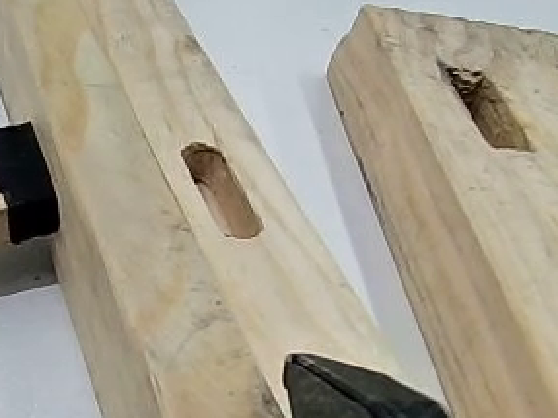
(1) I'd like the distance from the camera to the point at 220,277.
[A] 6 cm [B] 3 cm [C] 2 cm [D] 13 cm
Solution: D
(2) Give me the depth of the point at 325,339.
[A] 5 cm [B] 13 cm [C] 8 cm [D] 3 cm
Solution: B
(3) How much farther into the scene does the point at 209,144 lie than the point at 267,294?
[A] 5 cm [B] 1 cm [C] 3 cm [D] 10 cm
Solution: C
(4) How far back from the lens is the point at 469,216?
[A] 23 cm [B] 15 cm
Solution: B
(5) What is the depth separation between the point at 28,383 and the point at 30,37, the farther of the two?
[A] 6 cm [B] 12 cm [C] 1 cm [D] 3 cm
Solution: D
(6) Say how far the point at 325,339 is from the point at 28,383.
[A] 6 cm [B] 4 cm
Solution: A
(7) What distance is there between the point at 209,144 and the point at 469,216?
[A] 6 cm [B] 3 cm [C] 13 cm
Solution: A
